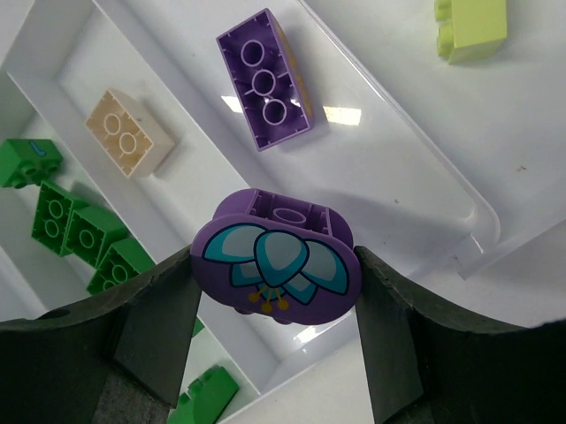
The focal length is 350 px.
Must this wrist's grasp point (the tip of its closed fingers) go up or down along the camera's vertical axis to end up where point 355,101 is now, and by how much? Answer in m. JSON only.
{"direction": "up", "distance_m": 0.077}

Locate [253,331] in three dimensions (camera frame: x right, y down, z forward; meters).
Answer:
(-0.024, 0.082, 0.232)

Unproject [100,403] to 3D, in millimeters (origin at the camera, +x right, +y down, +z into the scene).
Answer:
(-39, 40, 71)

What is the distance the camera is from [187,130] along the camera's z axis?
0.22m

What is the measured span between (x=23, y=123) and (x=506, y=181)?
1.076 feet

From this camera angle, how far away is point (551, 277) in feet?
0.57

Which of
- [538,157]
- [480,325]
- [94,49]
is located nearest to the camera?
[480,325]

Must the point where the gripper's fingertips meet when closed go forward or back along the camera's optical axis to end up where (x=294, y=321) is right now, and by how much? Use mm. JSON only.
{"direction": "back", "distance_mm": 23}

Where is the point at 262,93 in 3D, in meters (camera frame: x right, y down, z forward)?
(-0.014, -0.060, 0.179)

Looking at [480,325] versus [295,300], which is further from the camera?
[295,300]

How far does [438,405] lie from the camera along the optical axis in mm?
66

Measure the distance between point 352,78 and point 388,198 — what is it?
67 millimetres

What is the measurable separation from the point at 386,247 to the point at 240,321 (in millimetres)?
108

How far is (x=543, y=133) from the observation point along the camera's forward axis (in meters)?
0.16

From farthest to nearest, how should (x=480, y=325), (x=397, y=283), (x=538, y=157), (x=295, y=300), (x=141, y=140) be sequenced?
(x=141, y=140) → (x=538, y=157) → (x=295, y=300) → (x=397, y=283) → (x=480, y=325)

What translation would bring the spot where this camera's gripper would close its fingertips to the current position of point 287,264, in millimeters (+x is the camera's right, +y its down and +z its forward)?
(5, 0, -29)

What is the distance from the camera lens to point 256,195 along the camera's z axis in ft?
0.46

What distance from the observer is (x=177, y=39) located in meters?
0.21

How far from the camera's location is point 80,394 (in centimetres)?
6.5

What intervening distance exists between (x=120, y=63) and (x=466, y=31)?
0.21 meters

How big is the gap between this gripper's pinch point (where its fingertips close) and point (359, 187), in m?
0.07

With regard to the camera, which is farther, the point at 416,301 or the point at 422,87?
the point at 422,87

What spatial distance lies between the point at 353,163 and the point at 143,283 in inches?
5.08

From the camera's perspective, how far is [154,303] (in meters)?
0.10

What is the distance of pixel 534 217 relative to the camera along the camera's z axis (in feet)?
0.47

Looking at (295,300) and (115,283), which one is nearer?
(295,300)
